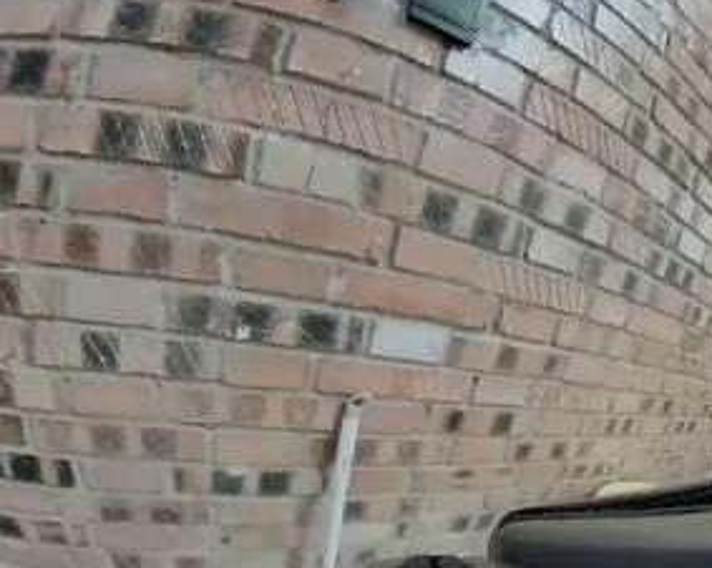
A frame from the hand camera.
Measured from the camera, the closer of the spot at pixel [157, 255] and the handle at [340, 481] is the spot at pixel [157, 255].
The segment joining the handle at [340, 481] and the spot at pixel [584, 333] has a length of 0.48 metres.
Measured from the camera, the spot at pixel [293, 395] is 0.49 metres away.
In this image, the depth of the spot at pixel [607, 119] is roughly 0.52 metres.
